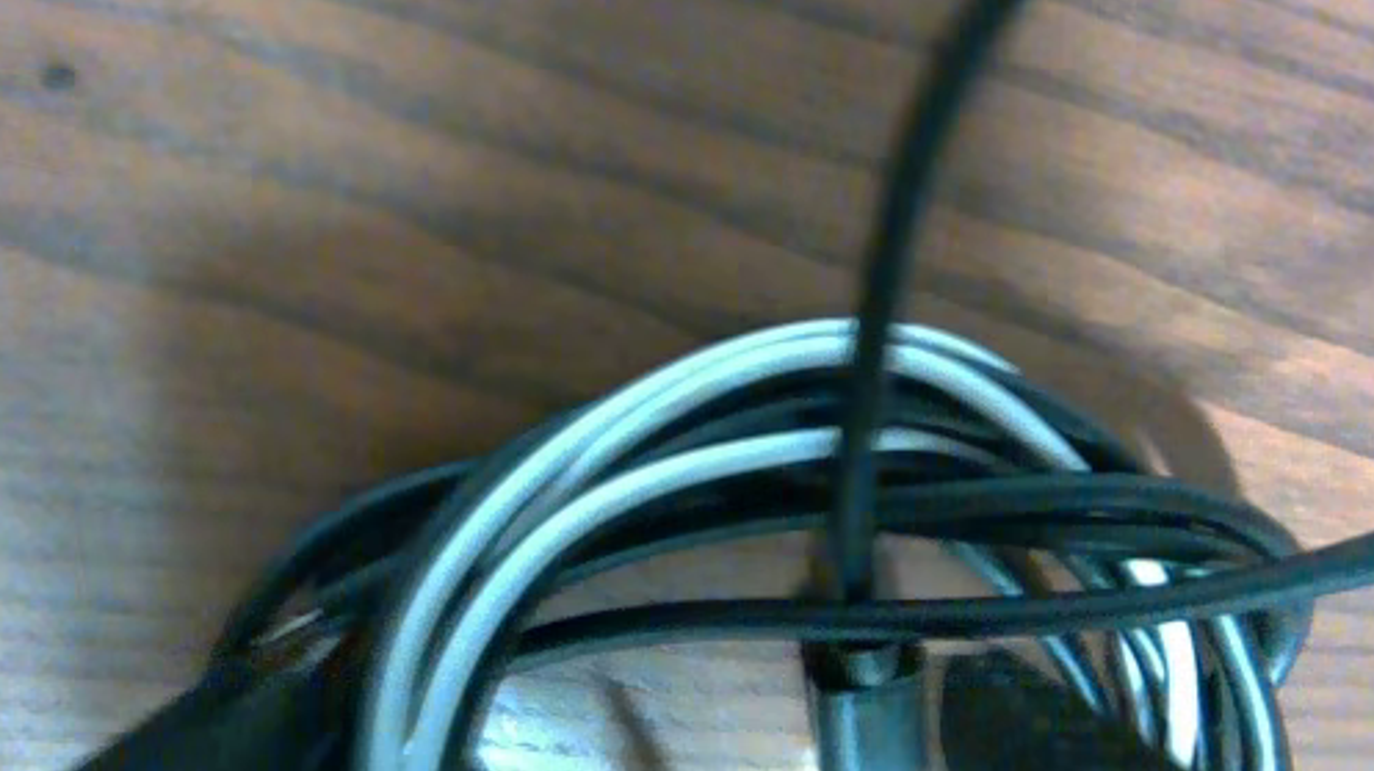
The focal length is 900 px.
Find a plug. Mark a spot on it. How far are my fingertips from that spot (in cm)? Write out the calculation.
Where the fingertips would meet: pixel (603, 708), depth ≈ 9.5 cm
Plug: pixel (866, 678), depth ≈ 10.4 cm
Forward = object depth − fingertip depth = 10.4 − 9.5 = 0.9 cm
Right of the fingertips ≈ 3.0 cm
Down from the fingertips ≈ 0.0 cm
Distance = √(forward² + right² + down²) = √(0.9² + 3.0² + 0.0²) = 3.1 cm
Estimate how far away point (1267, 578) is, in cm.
9.9
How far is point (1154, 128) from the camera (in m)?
0.12
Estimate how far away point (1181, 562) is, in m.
0.10
